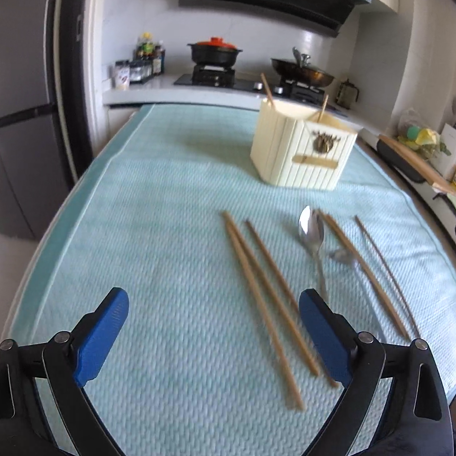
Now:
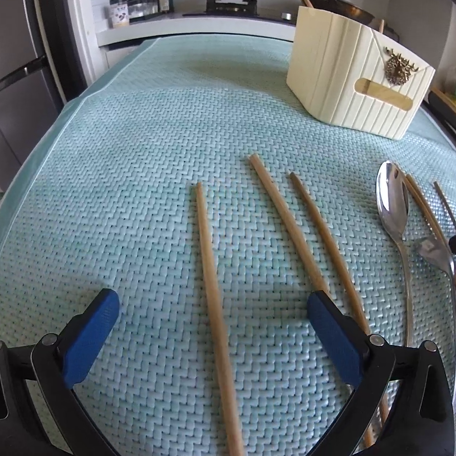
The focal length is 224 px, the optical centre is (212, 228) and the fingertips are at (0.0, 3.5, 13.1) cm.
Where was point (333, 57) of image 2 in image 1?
[277, 143]
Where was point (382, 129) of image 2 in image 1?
[315, 185]
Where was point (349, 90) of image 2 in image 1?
[288, 163]
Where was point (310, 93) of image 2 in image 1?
[264, 166]
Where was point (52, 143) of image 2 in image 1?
[90, 192]
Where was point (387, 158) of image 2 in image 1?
[315, 205]
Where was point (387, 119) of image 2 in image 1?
[319, 177]
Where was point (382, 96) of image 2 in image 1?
[313, 162]
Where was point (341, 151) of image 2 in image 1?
[281, 204]
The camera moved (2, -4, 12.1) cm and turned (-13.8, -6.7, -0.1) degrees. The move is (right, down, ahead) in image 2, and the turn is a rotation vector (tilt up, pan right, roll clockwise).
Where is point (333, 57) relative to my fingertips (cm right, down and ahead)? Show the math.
Same point in image 1: (277, 143)
Lens distortion: too large to triangulate
Depth by eye ≈ 14.0 cm
Right of the camera ≈ 11.4 cm
Down from the camera ≈ -16.1 cm
From the fingertips = (right, down, depth) - fingertips = (11.4, -16.1, 14.0) - (0.0, 3.5, 13.1) = (11.4, -19.6, 0.9) cm
Between the fingers? no
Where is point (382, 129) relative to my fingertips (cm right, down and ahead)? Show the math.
Same point in image 1: (315, 185)
Lens distortion: too large to triangulate
Depth by eye ≈ 19.2 cm
Right of the camera ≈ 20.6 cm
Down from the camera ≈ -12.0 cm
From the fingertips = (right, down, depth) - fingertips = (20.6, -12.0, 19.2) - (0.0, 3.5, 13.1) = (20.6, -15.5, 6.1) cm
Between the fingers? no
